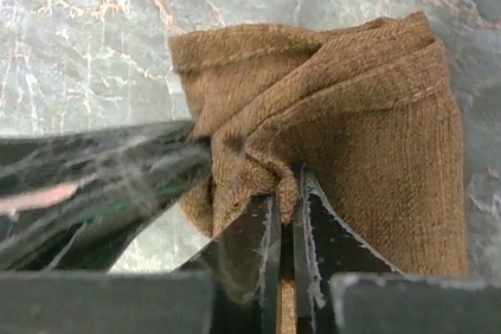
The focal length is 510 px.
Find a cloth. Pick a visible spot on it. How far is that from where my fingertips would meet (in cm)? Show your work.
Where the fingertips would meet: pixel (289, 181), depth: about 15.0 cm
Cloth: pixel (329, 101), depth: about 12.9 cm
Ahead = object depth - fingertip depth = 12.9 - 15.0 = -2.1 cm
Right of the fingertips: about 1.0 cm
Down from the fingertips: about -2.2 cm
Distance = sqrt(ahead^2 + right^2 + down^2) = sqrt((-2.1)^2 + 1.0^2 + (-2.2)^2) = 3.2 cm
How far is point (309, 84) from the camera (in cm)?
13.0
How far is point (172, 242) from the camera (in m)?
0.195
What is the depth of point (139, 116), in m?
0.195
